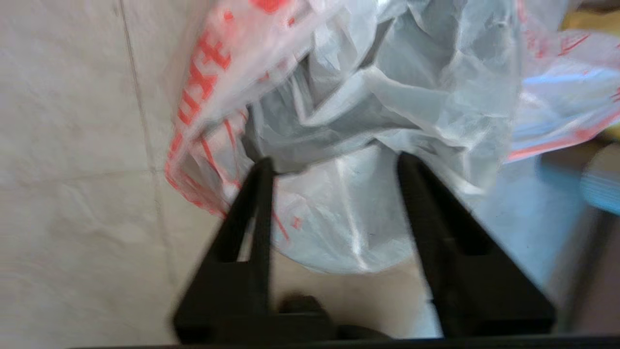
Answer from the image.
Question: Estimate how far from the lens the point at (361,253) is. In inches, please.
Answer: around 9.0 in

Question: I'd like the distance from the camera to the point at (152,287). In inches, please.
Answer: around 18.9 in

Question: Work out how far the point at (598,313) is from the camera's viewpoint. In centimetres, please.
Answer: around 102.9 cm

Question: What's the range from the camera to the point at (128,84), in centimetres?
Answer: around 39.3 cm

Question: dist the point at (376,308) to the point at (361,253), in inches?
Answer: around 22.2 in

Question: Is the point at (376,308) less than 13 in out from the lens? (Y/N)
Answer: N

